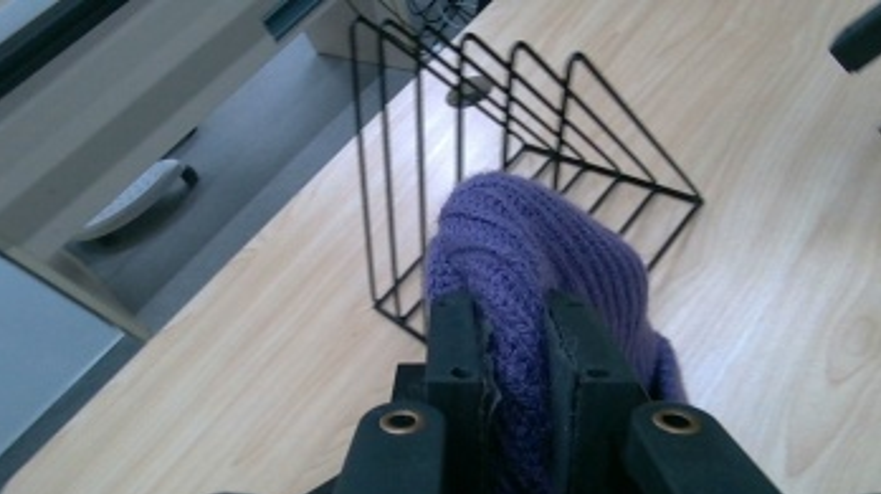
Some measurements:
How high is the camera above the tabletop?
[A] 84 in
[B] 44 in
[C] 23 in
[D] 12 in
[D] 12 in
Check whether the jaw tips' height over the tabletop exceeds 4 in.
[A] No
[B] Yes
[B] Yes
